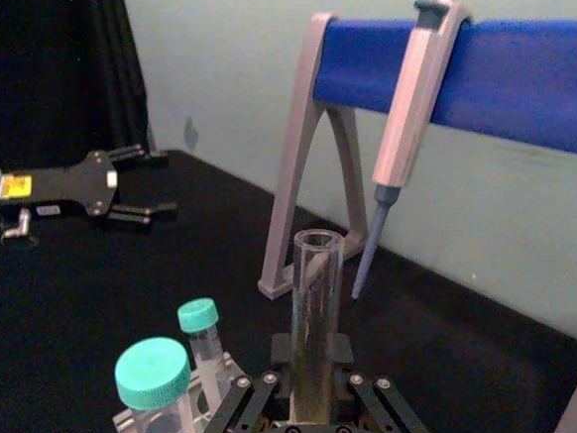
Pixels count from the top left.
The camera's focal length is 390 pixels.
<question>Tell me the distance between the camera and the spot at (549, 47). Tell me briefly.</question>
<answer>Roughly 0.217 m.</answer>
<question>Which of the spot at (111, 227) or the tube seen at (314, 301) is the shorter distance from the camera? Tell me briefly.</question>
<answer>Closer: the tube seen at (314, 301)</answer>
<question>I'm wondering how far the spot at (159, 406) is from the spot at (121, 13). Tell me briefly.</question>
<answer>The distance is about 0.923 m.</answer>
